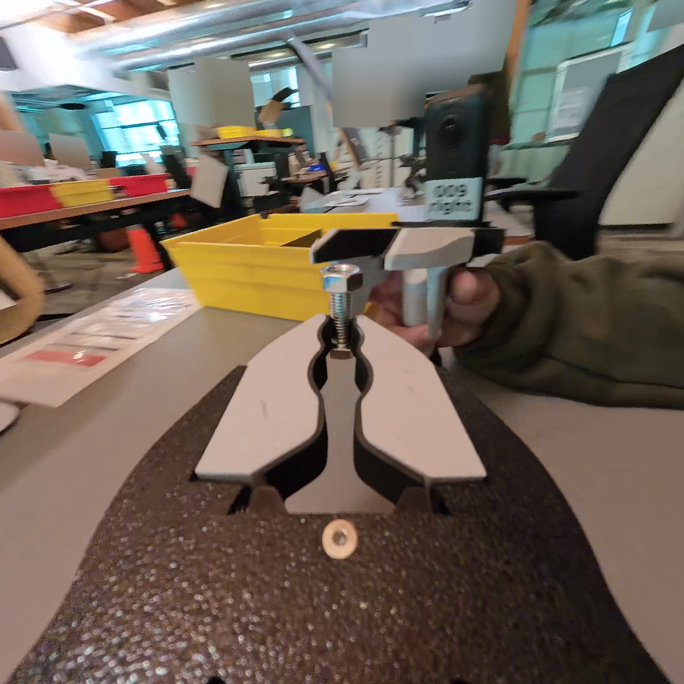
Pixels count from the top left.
From the lens, the spot at pixel x=613, y=46 is about 1227 millimeters away.
From where the picture was taken, the spot at pixel x=8, y=393 is about 302 millimeters away.
Looking at the spot at pixel x=328, y=8 and the spot at pixel x=543, y=607, the one further back is the spot at pixel x=328, y=8.
The distance from the camera to the spot at pixel x=232, y=452 comes out to 67 millimeters.
